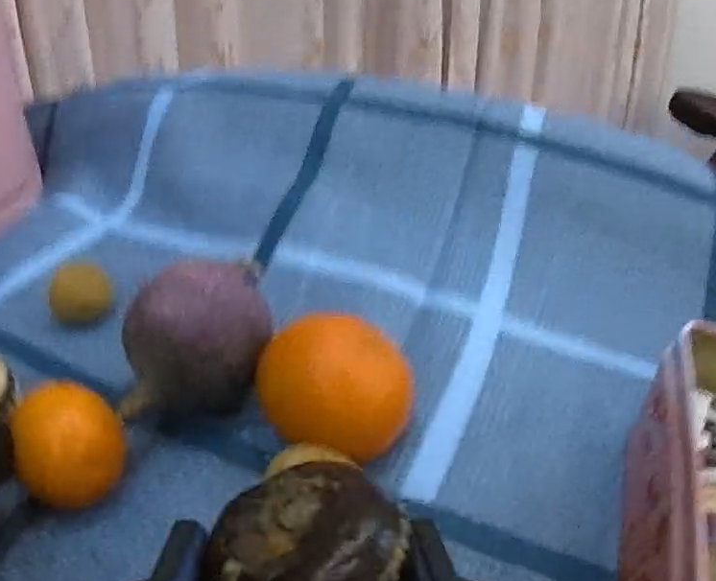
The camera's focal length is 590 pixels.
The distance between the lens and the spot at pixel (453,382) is 0.205 meters.
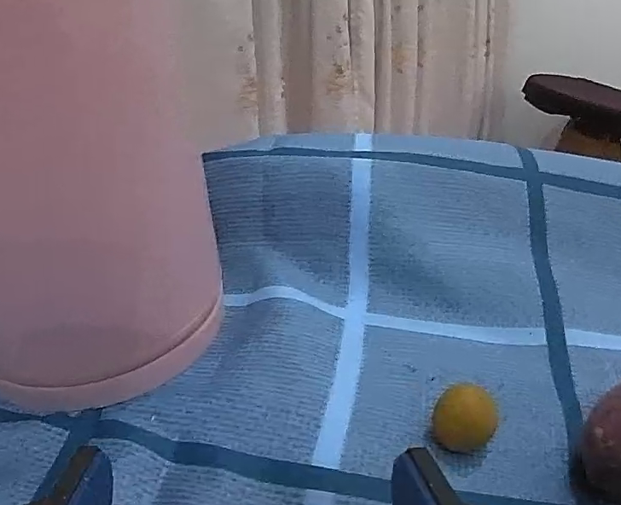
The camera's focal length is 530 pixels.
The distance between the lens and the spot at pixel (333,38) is 1.242 meters.
